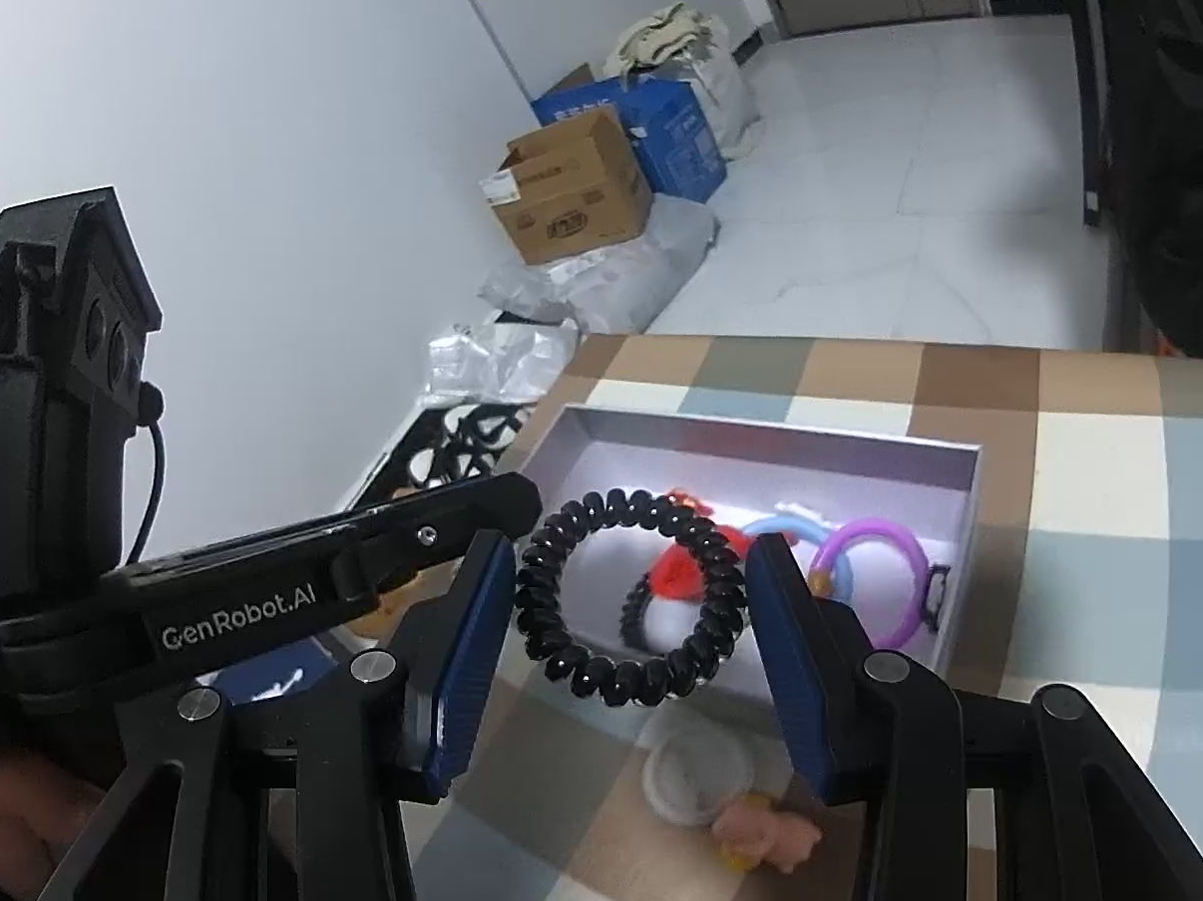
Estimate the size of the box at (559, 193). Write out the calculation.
Real size ≈ 28.9 cm
Edges: (499, 219), (636, 162)
Apparent size = √((636 − 499)² + (219 − 162)²) = 148 px
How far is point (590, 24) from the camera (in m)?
1.431
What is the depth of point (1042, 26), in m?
1.475
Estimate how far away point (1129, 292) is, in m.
0.688
